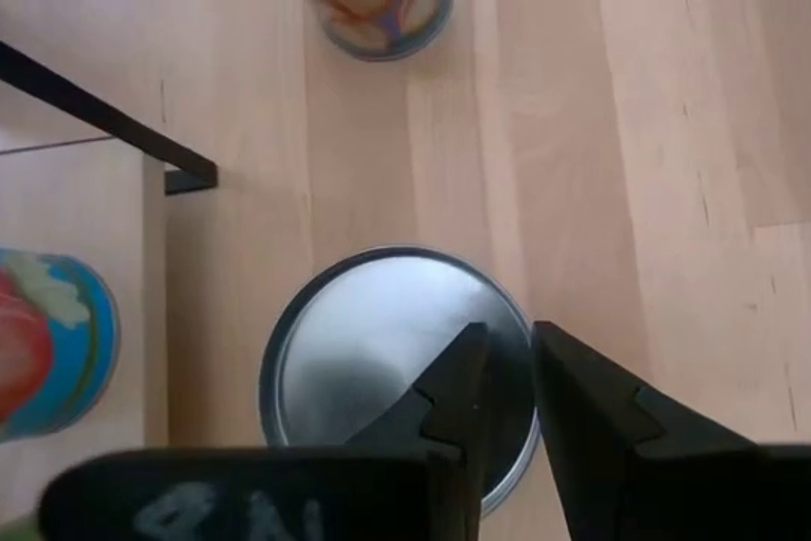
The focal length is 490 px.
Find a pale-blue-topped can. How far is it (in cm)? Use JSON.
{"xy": [53, 316], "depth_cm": 15.4}
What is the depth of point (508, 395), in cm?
11.2
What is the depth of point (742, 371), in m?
0.199
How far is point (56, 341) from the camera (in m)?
0.154
